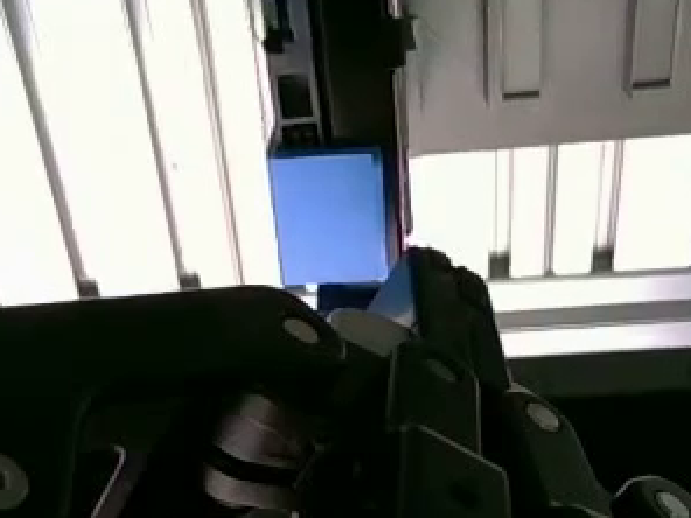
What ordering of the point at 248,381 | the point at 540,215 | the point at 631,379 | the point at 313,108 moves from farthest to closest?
the point at 631,379 > the point at 540,215 > the point at 313,108 > the point at 248,381

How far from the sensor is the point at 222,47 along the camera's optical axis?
1.057 feet

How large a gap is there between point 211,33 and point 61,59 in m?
0.052

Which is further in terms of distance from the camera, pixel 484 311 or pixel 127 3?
pixel 127 3

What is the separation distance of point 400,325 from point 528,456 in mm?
35

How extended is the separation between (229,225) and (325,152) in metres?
0.185

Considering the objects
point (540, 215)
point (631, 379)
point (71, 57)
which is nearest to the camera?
point (71, 57)

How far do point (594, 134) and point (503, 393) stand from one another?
223 millimetres

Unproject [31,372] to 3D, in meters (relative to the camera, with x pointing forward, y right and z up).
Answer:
(0.091, -0.031, -0.011)

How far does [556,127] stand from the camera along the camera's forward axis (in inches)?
12.77

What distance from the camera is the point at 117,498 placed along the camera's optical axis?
0.099m

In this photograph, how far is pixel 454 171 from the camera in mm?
341

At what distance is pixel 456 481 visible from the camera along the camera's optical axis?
0.092 metres

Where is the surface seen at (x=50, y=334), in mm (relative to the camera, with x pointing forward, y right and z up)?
(97, -31, -8)

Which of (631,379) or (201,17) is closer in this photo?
(201,17)

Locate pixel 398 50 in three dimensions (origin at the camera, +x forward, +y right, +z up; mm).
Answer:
(166, 9, 36)

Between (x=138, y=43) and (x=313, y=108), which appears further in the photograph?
(x=138, y=43)

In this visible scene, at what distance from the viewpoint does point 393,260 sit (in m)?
0.181

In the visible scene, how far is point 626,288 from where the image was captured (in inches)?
14.27

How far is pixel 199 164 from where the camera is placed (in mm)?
341

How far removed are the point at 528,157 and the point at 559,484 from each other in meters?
0.245

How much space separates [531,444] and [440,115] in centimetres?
22.5

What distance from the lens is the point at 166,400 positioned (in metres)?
0.102
